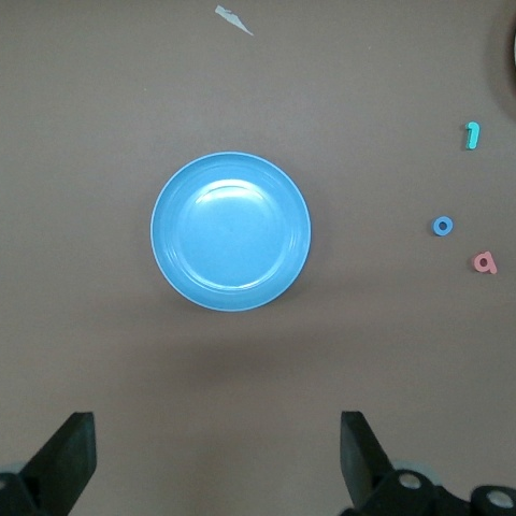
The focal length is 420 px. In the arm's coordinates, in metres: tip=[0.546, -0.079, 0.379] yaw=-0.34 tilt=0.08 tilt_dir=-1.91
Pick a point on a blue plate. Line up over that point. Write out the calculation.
Blue plate: pixel (231, 231)
Spot straight below the gripper: (237, 261)
Gap right in the picture: about -0.007 m
Gap up in the picture: about 0.038 m
Picture right, in the arm's axes = (cos(yaw), sin(yaw)) = (cos(-0.34), sin(-0.34)) = (0.943, -0.333)
Picture up, in the arm's axes = (-sin(yaw), cos(yaw)) = (0.333, 0.943)
Move = gap right * picture right + gap up * picture up = -0.007 * (0.943, -0.333) + 0.038 * (0.333, 0.943) = (0.006, 0.038) m
Target = tip + move = (0.546, -0.079) + (0.006, 0.038) = (0.552, -0.041) m
Length of the move = sqrt(0.006^2 + 0.038^2) = 0.038 m
Already lined up (within 0.02 m)? 0.038 >= 0.02, so no
